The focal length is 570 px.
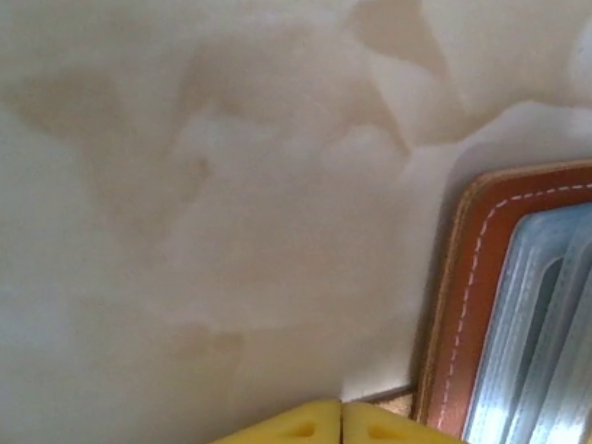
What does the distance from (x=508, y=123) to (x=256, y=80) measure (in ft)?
0.13

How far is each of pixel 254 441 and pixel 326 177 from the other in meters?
0.04

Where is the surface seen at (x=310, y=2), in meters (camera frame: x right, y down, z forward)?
(0.002, -0.024, 0.061)

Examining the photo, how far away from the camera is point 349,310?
0.09 meters

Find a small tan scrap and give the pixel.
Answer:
(391, 399)

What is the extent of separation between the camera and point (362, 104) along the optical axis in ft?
0.23

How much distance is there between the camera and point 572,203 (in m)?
0.09

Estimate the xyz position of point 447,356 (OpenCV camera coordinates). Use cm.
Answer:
(2.5, 2.2, 9.2)

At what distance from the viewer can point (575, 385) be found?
0.09 m

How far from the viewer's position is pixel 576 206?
0.09m

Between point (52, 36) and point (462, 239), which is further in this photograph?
point (462, 239)

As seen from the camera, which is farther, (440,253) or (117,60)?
(440,253)

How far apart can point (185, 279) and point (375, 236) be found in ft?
0.09

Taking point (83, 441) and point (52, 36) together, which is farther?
point (83, 441)

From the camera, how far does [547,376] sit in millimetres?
93

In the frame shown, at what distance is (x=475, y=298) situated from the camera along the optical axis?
8.7 cm

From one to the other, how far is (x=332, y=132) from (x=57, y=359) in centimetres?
4.3

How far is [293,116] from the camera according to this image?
0.218 feet
